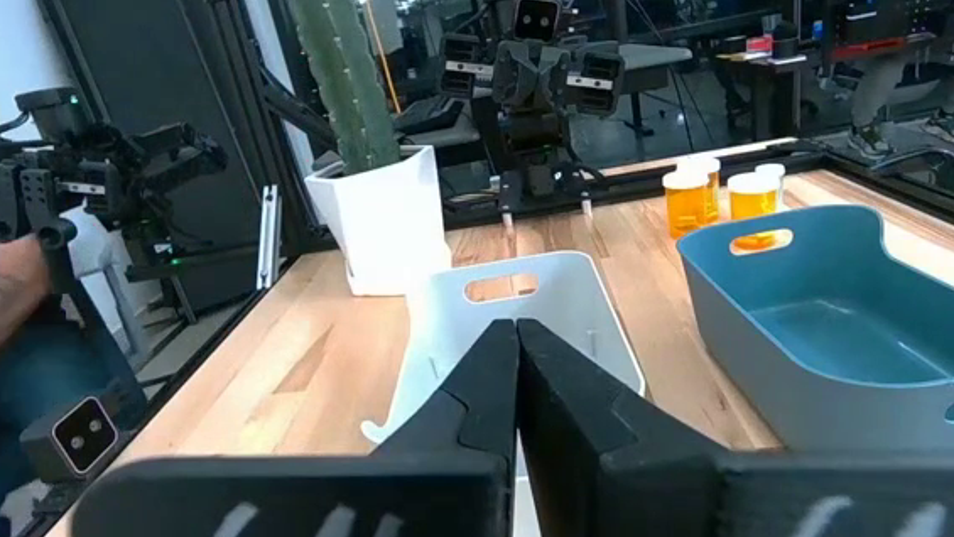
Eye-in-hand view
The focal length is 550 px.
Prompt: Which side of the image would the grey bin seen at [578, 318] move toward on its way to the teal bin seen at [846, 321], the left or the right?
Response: right

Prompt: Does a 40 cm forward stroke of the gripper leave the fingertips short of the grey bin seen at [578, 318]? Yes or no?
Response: no

